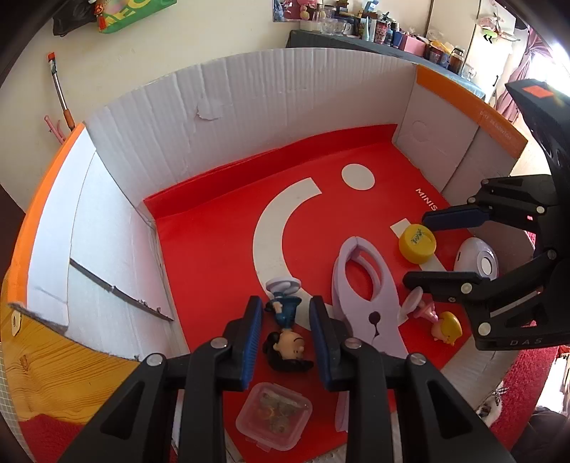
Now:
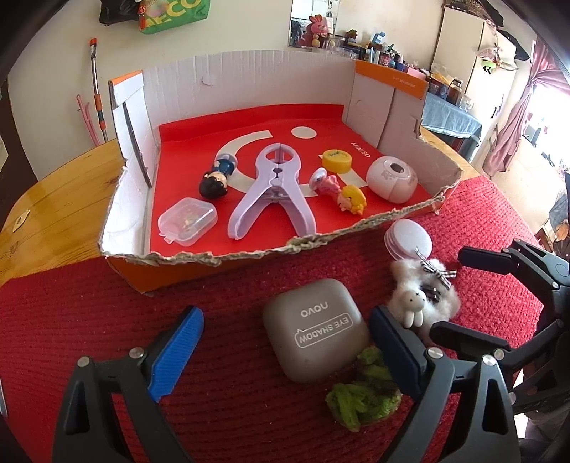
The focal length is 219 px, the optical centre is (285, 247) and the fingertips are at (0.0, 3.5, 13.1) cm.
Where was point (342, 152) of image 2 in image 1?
[424, 232]
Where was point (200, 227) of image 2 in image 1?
[300, 431]
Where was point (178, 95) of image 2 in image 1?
[160, 145]
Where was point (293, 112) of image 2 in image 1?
[337, 142]
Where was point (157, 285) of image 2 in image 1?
out of view
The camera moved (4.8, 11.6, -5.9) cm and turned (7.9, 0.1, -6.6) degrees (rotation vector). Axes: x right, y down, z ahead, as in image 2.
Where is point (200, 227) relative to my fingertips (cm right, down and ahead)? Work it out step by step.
Same point in image 1: (300, 431)
Lens distortion: too large to triangulate
Depth ≈ 13.0 cm
Right of the camera ≈ -5.3 cm
Down from the camera ≈ -1.3 cm
From the fingertips = (right, down, depth) − fingertips = (-5.3, -1.3, 13.0) − (0.0, 3.5, 13.1) = (-5.3, -4.8, -0.1) cm
Would closing now pinch that exact spot? no
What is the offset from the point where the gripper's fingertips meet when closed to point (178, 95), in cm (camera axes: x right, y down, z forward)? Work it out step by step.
Same point in image 1: (160, 145)
Lens distortion: too large to triangulate
Depth ≈ 18.4 cm
Right of the camera ≈ -12.3 cm
Down from the camera ≈ -17.5 cm
From the fingertips = (right, down, depth) − fingertips = (-12.3, -17.5, 18.4) − (0.0, 3.5, 13.1) = (-12.3, -21.0, 5.3) cm
Would closing now pinch that exact spot? no
